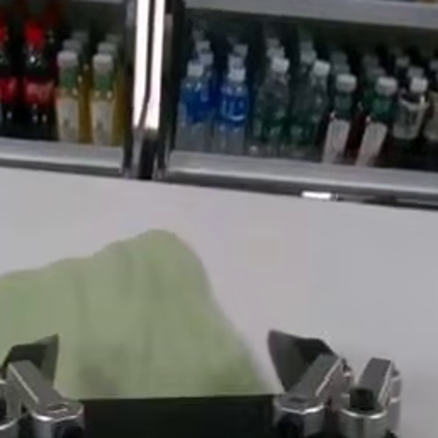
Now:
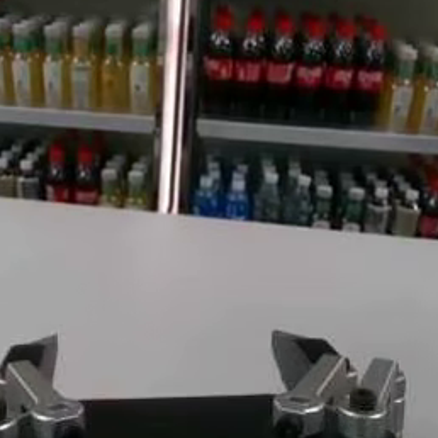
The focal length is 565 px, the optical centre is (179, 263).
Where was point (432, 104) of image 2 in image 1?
out of view
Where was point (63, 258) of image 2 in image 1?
out of view
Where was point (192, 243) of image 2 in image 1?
[221, 262]
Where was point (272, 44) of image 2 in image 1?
out of view
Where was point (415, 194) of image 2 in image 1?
out of view
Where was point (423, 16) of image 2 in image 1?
out of view
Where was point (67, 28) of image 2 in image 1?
out of view
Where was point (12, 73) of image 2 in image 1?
out of view
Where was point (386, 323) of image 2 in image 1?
out of view
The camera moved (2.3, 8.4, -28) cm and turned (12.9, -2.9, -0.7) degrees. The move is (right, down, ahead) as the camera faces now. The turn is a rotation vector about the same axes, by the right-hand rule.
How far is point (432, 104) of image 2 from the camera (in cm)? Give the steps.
Match in image 1: out of view, so can't triangulate
Estimated depth ≈ 130.3 cm
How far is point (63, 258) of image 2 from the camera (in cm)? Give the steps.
Match in image 1: out of view, so can't triangulate
Estimated depth ≈ 52.0 cm
